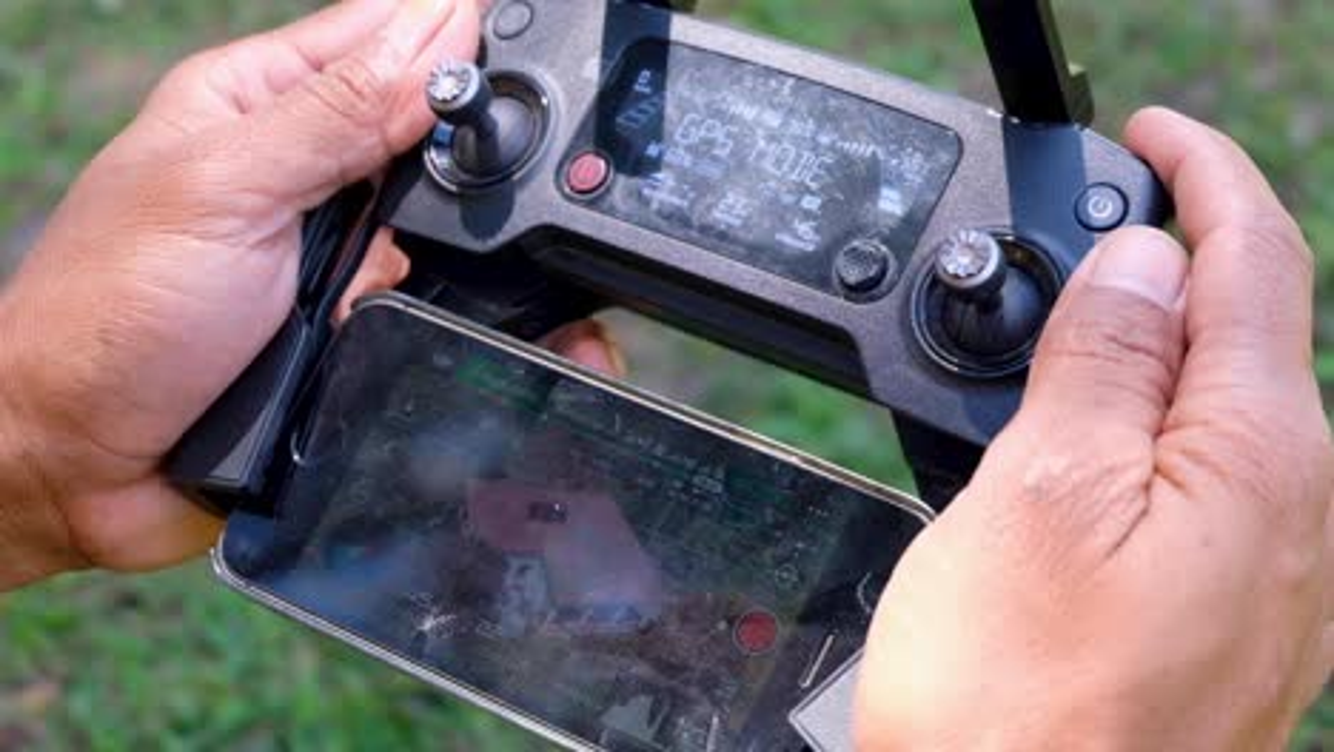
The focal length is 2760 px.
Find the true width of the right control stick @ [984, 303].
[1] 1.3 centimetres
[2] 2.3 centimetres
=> [2] 2.3 centimetres
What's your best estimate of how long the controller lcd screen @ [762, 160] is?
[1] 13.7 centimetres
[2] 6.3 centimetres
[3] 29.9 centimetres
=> [2] 6.3 centimetres
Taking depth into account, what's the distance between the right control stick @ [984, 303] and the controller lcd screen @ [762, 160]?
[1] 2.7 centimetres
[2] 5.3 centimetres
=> [2] 5.3 centimetres
